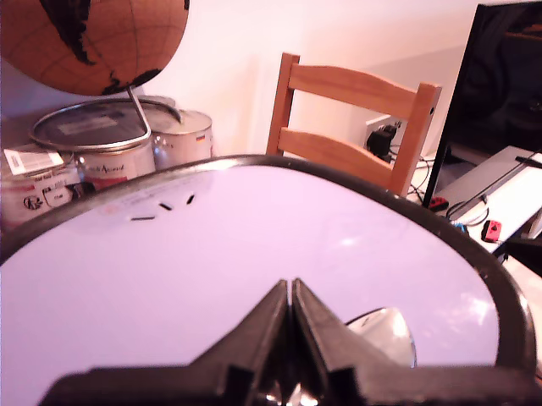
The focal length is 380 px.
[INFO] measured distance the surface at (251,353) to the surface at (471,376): 4 cm
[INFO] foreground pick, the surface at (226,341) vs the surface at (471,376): the surface at (471,376)
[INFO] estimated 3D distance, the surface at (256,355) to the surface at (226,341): 1 cm
